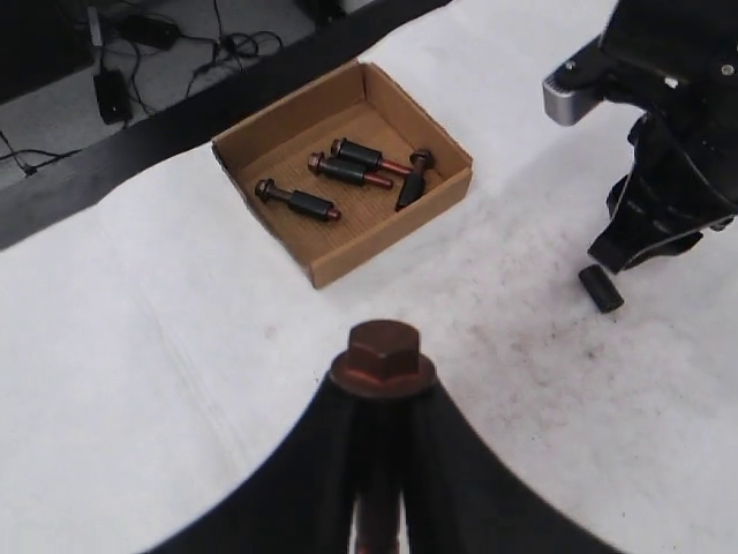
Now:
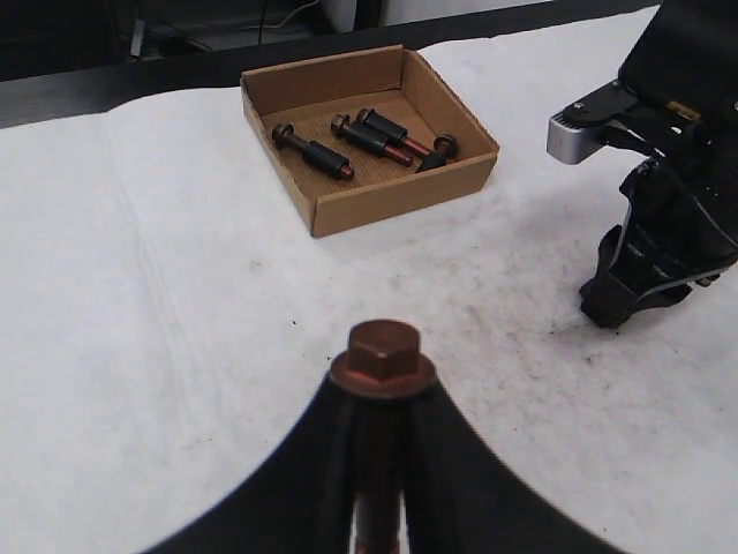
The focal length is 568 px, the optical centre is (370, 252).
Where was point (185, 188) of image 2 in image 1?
[189, 267]
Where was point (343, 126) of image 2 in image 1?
[319, 164]
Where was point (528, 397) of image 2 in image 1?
[540, 405]
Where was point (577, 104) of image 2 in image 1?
moved
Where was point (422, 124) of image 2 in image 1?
[395, 136]
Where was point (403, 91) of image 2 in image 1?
[369, 103]
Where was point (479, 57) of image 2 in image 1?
[438, 38]
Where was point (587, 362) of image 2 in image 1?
[590, 358]
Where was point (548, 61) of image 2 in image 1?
[509, 23]
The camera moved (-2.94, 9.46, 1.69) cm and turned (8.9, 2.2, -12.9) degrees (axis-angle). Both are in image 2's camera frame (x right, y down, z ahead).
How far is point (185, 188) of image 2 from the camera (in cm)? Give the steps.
In image 1: (189, 267)
Lens distortion: small
With the camera's turn undone = (189, 267) rotated by (-8.9, -2.2, 12.9) degrees = (154, 312)
Shift in y = 312 - 188 = 124 px
Pixels from centre = 312 - 252 = 60 px
Depth = (focal length × move down - pixels from centre × move ahead) / shift = (568 × 9.46 - 60 × 1.69) / 124 = (5373.28 - 101.4) / 124 = 5271.88 / 124 = 42.5 cm
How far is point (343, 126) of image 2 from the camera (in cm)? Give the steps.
In image 1: (319, 164)
Lens distortion: small
With the camera's turn undone = (319, 164) rotated by (-8.9, -2.2, 12.9) degrees = (309, 241)
Shift in y = 241 - 126 = 115 px
Pixels from centre = 241 - 252 = -11 px
Depth = (focal length × move down - pixels from centre × move ahead) / shift = (568 × 9.46 - (-11) × 1.69) / 115 = (5373.28 - (-18.59)) / 115 = 5391.87 / 115 = 46.9 cm
